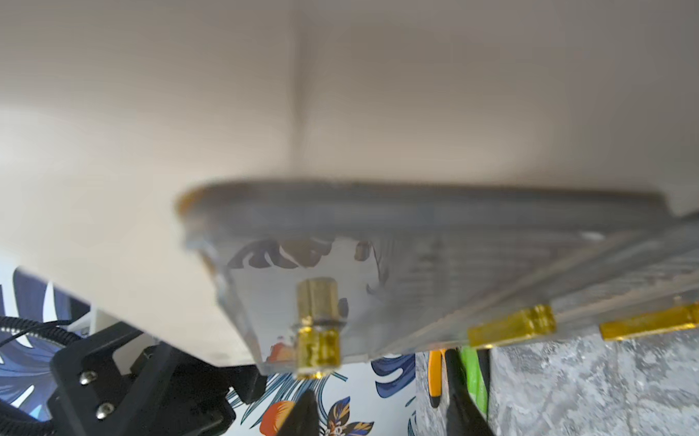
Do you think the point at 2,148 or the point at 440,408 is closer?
the point at 2,148

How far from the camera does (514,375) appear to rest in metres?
0.314

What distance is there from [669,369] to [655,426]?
3.6 cm

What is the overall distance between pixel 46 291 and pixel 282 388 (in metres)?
0.358

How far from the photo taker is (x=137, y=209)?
0.050m

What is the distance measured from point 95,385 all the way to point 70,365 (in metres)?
0.020

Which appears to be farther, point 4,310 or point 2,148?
point 4,310

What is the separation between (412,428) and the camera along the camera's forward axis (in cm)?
61.7

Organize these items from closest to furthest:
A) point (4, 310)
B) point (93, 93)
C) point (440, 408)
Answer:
point (93, 93)
point (440, 408)
point (4, 310)

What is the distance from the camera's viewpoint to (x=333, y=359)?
8.6 cm

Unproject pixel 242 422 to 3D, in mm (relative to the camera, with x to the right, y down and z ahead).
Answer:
(-164, 299, 568)

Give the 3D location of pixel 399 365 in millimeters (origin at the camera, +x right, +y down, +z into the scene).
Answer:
(92, 247, 620)

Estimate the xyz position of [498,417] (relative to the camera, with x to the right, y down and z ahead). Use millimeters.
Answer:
(153, 190, 341)

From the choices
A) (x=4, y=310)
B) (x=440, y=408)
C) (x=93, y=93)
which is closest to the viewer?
(x=93, y=93)

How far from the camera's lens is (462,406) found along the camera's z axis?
83 mm

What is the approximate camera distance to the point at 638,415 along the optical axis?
19.9 centimetres

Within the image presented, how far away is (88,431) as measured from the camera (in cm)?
20.7

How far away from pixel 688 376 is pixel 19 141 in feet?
0.896

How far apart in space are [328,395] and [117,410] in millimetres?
436

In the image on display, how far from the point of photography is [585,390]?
0.237 m

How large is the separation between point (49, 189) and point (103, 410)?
0.713 feet

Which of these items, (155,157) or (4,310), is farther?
(4,310)

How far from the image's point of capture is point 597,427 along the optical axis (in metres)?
0.228
